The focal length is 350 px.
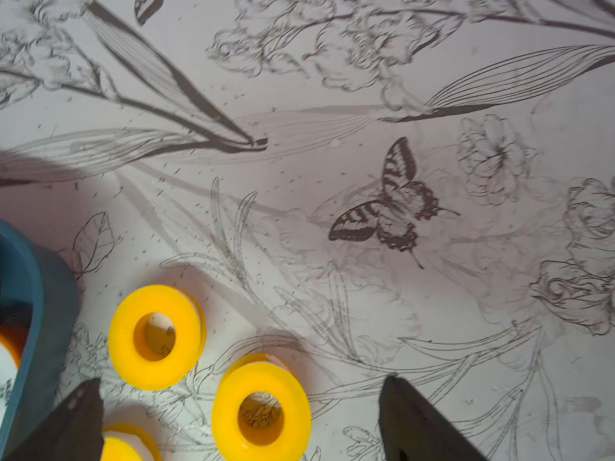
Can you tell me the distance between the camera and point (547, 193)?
282 mm

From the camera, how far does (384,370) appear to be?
0.809 feet

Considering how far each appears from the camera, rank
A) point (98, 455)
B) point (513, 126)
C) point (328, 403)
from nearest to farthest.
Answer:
point (98, 455) → point (328, 403) → point (513, 126)

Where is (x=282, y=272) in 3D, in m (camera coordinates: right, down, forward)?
(-0.019, 0.027, 0.245)

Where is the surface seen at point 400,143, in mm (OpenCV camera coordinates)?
(66, -61, 272)

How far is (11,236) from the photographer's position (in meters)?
0.162

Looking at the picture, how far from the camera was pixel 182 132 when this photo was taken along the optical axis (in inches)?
9.77

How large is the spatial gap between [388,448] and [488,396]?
0.181 meters

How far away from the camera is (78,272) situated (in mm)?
225

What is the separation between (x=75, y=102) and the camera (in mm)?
239

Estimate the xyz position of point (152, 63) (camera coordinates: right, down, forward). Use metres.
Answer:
(-0.125, -0.126, 0.252)

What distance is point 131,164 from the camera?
0.239m

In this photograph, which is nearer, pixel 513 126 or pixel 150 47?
pixel 150 47

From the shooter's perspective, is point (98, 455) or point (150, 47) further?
point (150, 47)

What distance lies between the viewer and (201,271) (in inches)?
9.33

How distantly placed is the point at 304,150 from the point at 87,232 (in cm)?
17.0

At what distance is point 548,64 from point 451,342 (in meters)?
0.212

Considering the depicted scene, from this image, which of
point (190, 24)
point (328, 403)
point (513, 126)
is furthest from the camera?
point (513, 126)

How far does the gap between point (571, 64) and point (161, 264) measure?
13.39 inches

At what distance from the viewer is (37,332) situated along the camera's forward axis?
0.159 metres

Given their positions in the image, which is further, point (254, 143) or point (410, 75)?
point (410, 75)

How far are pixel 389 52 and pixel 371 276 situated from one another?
6.45 inches

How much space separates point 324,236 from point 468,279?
9.9 cm
